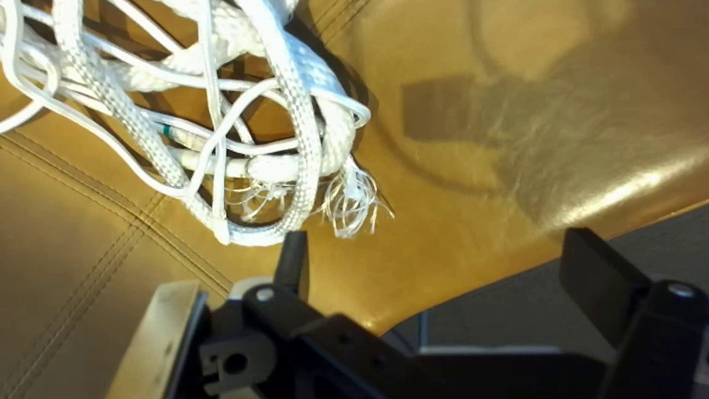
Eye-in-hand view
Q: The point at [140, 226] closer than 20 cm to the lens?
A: no
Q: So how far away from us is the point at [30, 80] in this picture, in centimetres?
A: Somewhere near 28.7 cm.
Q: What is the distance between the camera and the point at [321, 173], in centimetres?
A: About 30.2 cm.
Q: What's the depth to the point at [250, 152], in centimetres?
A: I'd estimate 30.3 cm.
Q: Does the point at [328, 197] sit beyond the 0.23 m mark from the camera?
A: yes
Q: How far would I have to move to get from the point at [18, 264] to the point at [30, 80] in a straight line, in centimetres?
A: 11.4 cm
